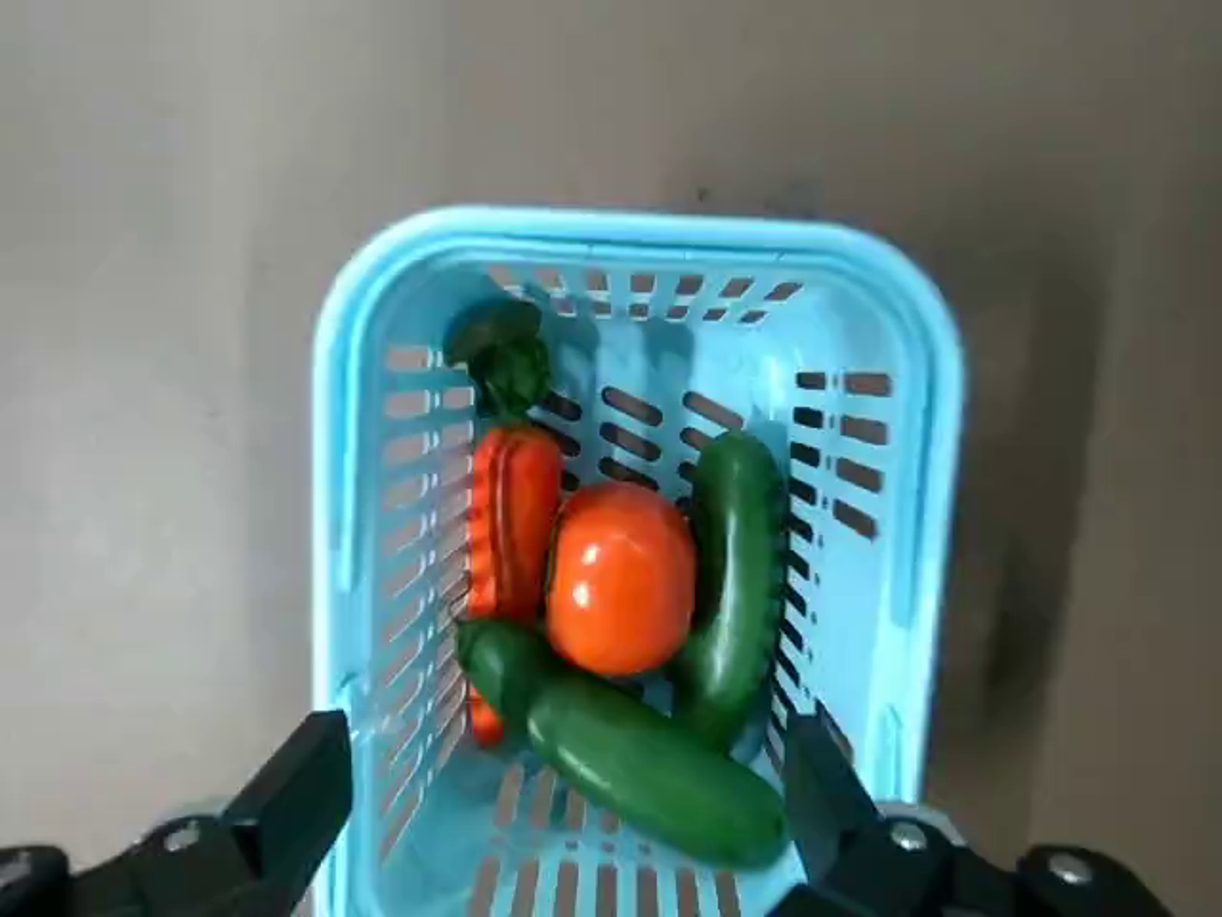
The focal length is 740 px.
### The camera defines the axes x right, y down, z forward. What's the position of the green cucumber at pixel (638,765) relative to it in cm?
[1.1, 13.0, 31.6]

